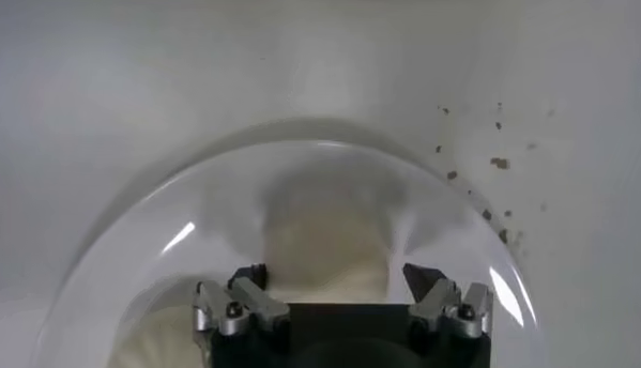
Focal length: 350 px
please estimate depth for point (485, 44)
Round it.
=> Approx. 0.28 m.
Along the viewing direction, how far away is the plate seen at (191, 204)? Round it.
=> Approx. 0.22 m.
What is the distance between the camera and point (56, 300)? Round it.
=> Approx. 0.22 m.
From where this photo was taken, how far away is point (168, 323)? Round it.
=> Approx. 0.20 m.
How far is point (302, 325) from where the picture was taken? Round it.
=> Approx. 0.15 m.
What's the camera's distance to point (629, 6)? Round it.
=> Approx. 0.30 m.
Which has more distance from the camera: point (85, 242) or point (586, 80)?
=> Point (586, 80).
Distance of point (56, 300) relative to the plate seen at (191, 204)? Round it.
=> Approx. 0.10 m.
